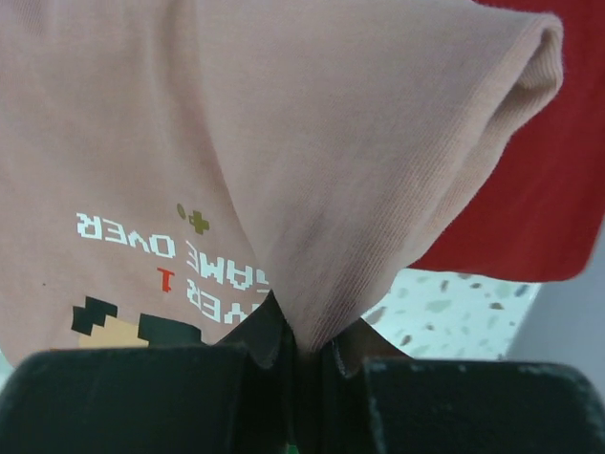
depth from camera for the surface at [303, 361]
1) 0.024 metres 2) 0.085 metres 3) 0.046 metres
2
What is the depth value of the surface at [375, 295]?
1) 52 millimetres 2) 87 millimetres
2
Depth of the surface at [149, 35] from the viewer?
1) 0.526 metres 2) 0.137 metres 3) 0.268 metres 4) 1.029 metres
2
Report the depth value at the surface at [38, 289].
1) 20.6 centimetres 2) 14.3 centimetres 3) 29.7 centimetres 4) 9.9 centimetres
1
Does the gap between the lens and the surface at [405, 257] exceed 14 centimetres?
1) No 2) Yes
1
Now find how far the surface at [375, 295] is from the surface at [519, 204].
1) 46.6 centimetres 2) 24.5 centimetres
2
